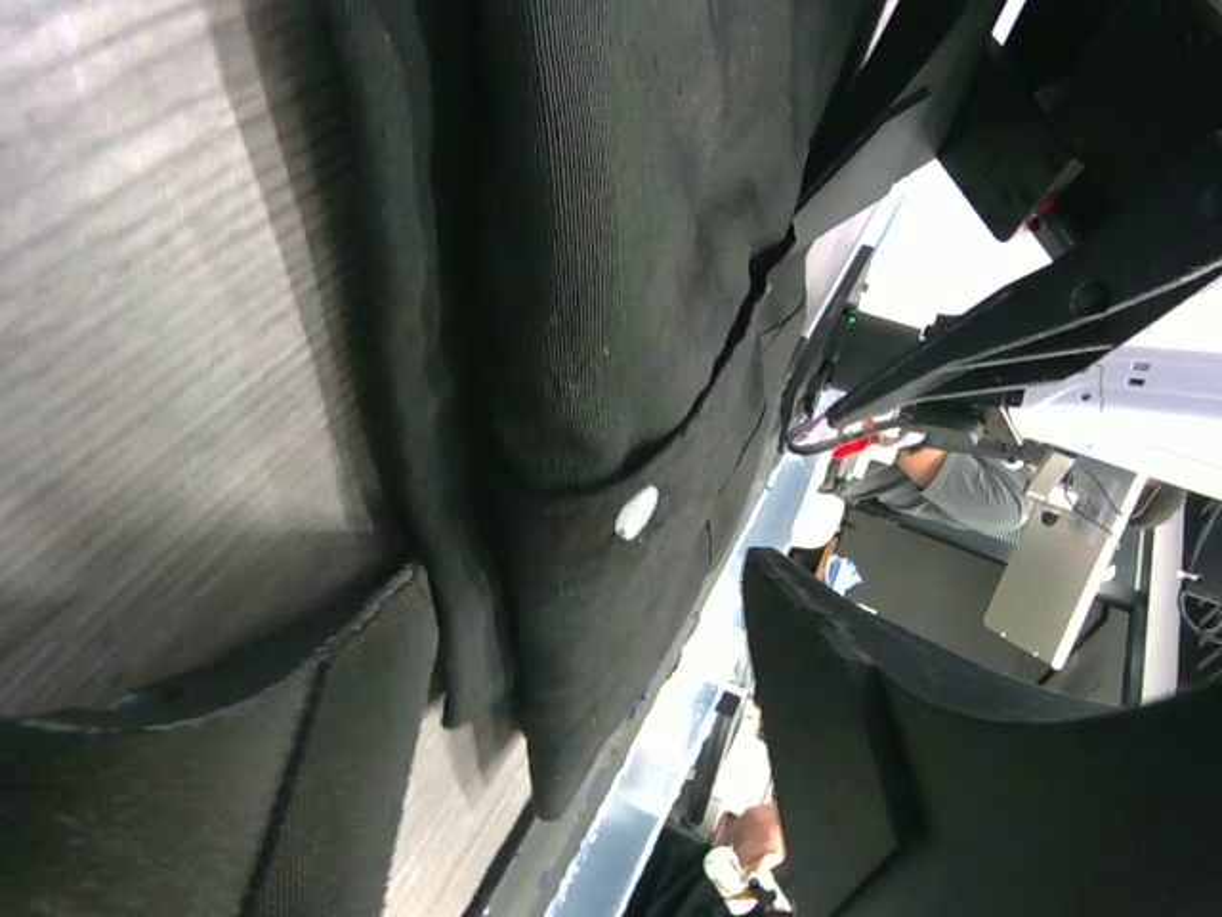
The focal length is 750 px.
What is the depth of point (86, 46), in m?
0.064
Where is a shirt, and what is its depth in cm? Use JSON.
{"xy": [594, 289], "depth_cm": 10.2}
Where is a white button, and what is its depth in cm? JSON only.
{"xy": [636, 509], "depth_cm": 14.0}
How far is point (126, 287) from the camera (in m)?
0.074
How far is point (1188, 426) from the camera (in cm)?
42.3
